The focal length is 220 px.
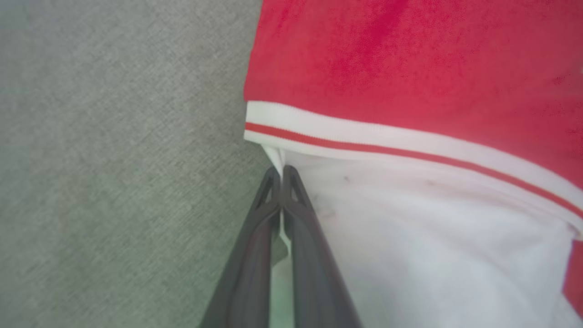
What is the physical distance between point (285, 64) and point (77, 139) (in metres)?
0.104

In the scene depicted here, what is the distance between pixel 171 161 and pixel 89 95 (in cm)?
5.3

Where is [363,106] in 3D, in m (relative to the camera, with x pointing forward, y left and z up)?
(0.107, -0.035, 0.024)

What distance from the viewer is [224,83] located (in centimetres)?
10.6

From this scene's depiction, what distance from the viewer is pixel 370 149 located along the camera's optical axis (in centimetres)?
10.4

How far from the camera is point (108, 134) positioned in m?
0.102

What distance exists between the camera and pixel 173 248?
0.323ft

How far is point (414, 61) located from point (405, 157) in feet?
0.165

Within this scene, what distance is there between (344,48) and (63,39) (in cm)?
14.3

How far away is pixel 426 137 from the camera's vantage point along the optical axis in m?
0.106

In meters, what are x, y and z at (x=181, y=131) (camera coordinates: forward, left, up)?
(0.103, 0.051, 0.012)

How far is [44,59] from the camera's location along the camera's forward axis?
10.6cm

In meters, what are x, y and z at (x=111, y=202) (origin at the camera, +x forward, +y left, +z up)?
(0.099, 0.081, -0.021)

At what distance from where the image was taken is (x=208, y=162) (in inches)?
4.03

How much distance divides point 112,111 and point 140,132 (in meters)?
0.017

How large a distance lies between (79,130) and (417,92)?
0.164 metres

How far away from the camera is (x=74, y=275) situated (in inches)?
3.75

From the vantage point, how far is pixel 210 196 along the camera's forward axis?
0.101m
